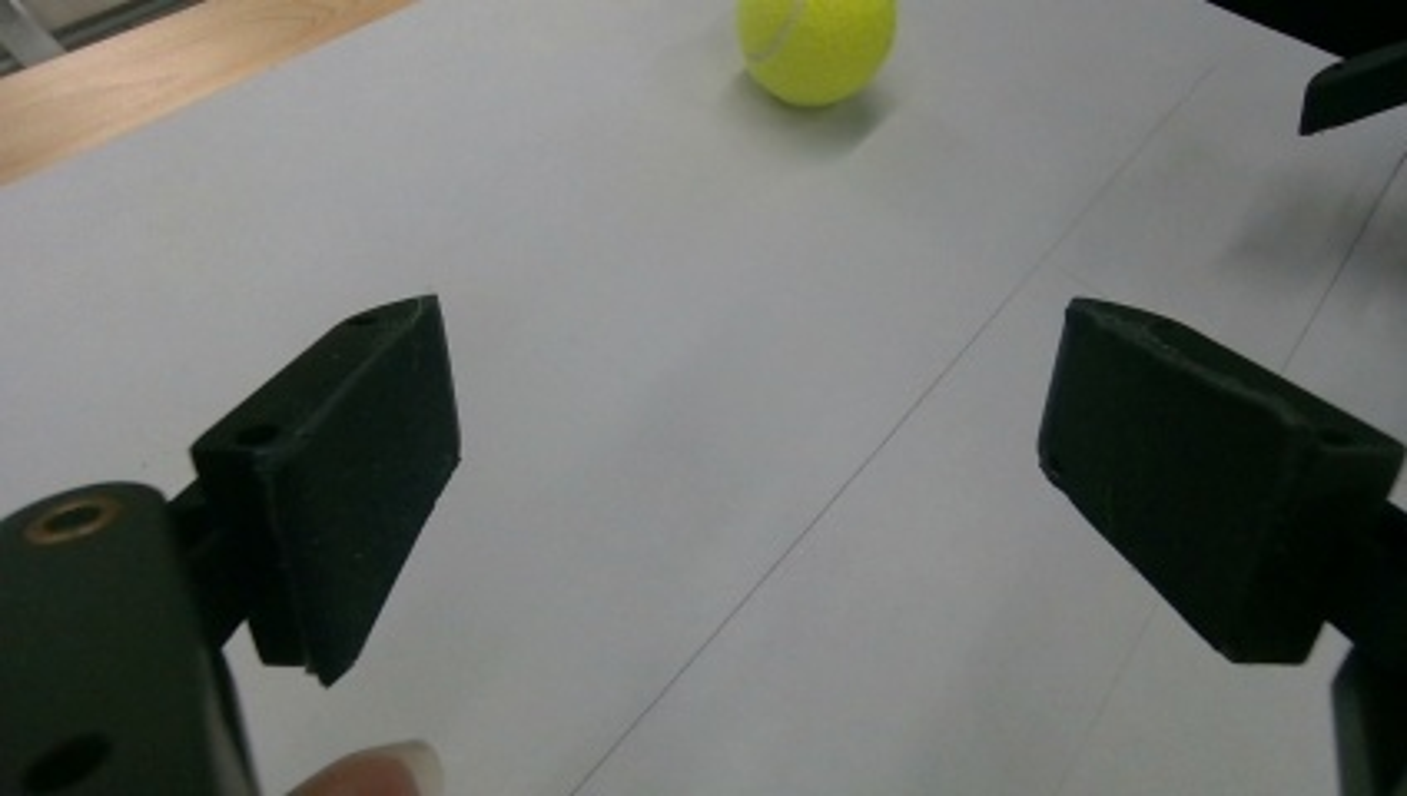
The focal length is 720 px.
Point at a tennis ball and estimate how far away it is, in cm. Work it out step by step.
Position in the image: (814, 41)
Edges: (744, 53), (887, 53)
Size in pixels = 887 - 744 = 143 px
True size ≈ 5.8 cm
Depth = focal length · true size / size in pixels = 720 · 5.8 / 143 = 29.2 cm
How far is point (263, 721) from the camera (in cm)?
17.7
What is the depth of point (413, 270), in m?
0.257
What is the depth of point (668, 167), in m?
0.296
